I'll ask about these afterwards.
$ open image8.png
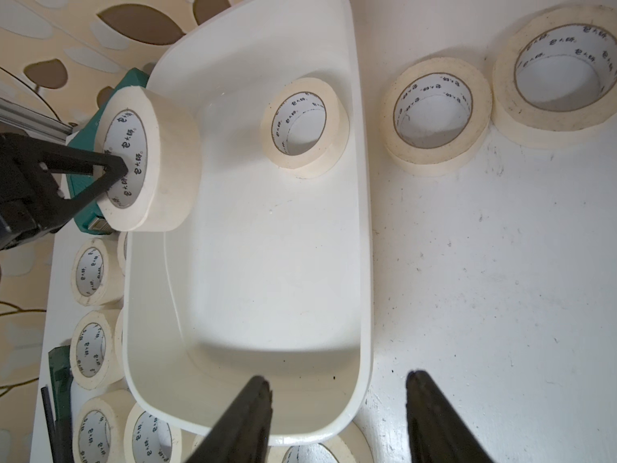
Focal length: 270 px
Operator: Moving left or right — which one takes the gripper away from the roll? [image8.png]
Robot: Left.
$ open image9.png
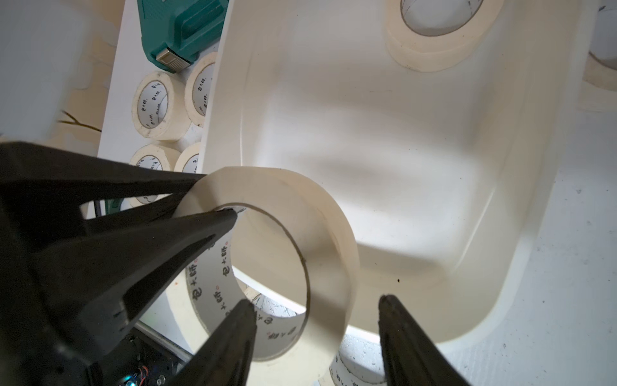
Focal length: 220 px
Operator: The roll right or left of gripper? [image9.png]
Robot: Left.
